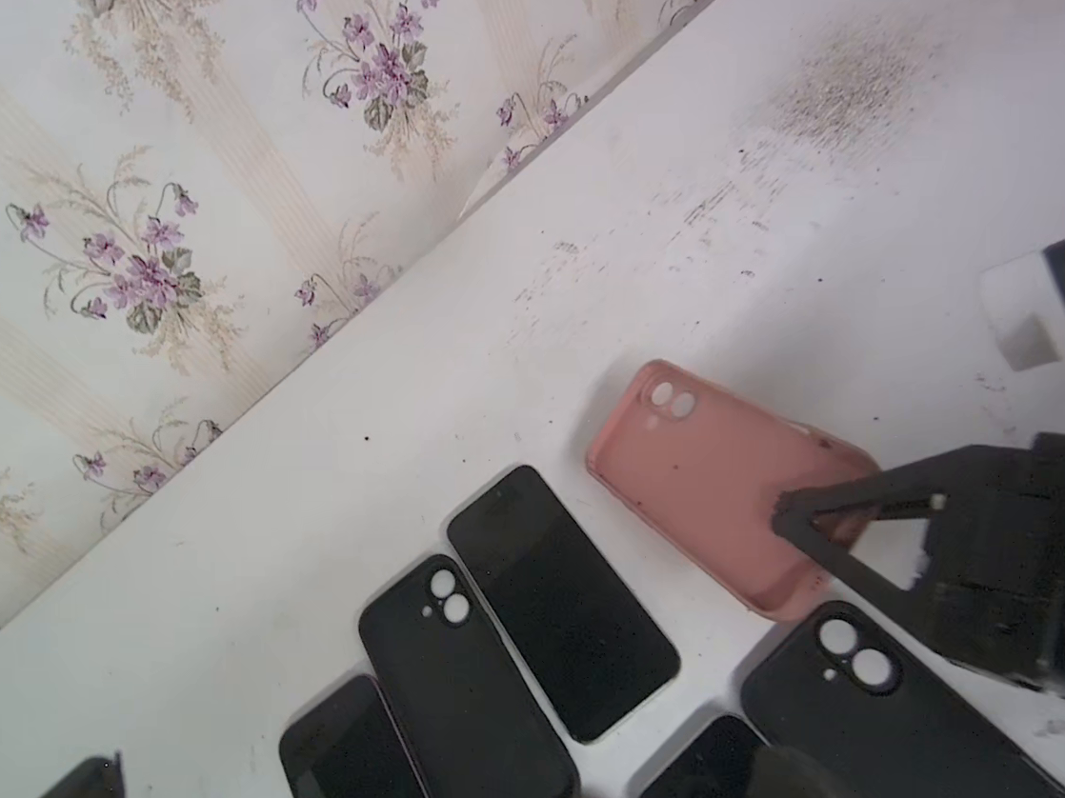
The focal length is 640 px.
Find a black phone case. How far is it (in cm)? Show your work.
Location: (489, 751)
Edges: (405, 740), (523, 679)
Apparent span = √((523 - 405)² + (740 - 679)²) = 133 px
Actual span ≈ 7.5 cm
Depth = focal length × actual span / apparent span = 640 × 7.5 / 133 = 36.1 cm
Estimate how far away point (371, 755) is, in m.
0.365
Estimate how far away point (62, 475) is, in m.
0.510
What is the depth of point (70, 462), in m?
0.508
